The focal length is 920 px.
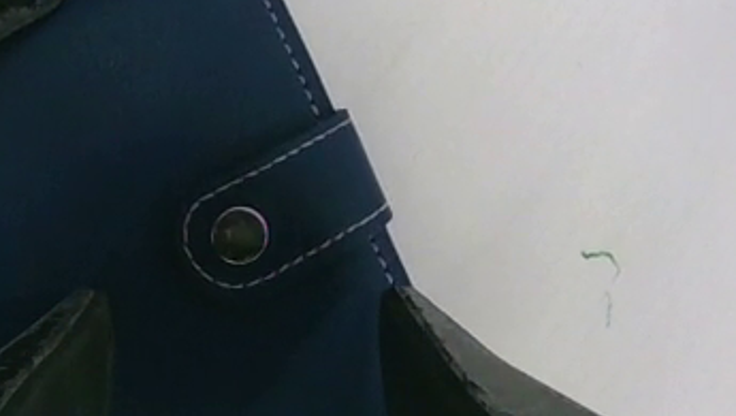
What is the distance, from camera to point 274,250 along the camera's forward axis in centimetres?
15.2

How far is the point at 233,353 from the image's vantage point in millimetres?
151

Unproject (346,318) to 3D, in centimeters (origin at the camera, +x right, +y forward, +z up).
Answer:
(-0.4, 15.9, -1.9)

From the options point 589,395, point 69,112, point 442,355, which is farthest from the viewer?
point 589,395

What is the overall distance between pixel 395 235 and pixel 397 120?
0.074 ft

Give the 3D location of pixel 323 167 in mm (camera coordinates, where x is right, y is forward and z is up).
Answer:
(-8, 155, 7)

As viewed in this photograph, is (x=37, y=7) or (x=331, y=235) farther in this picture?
(x=331, y=235)

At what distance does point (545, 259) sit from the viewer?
200 mm

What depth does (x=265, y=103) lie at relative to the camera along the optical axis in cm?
15.4

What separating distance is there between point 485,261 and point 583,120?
3.8 cm

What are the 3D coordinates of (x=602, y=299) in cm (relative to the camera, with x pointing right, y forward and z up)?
(5.0, 20.7, -2.0)

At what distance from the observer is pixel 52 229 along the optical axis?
141mm

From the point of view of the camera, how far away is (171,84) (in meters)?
0.149

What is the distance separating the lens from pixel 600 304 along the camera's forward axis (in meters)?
0.207

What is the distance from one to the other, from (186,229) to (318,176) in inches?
0.95

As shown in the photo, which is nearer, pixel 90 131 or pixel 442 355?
pixel 442 355

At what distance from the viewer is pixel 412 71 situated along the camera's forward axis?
0.606ft

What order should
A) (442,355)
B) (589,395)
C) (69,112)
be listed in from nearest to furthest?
(442,355), (69,112), (589,395)

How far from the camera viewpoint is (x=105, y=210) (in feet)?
0.472

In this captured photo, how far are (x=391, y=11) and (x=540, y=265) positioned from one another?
0.062 meters

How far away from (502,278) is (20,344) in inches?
4.31
